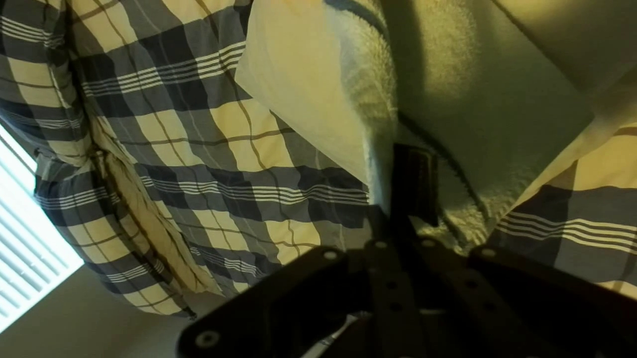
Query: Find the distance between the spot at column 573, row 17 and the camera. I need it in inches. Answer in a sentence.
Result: The spot at column 573, row 17 appears at a camera distance of 10in.
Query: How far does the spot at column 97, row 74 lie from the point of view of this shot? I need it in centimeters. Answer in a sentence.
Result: Along the camera's viewing axis, the spot at column 97, row 74 is 90cm out.
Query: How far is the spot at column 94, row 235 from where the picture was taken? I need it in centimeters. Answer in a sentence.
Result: Relative to the camera, the spot at column 94, row 235 sits at a depth of 116cm.
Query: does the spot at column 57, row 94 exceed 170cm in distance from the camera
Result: No
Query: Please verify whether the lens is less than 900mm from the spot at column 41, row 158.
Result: No
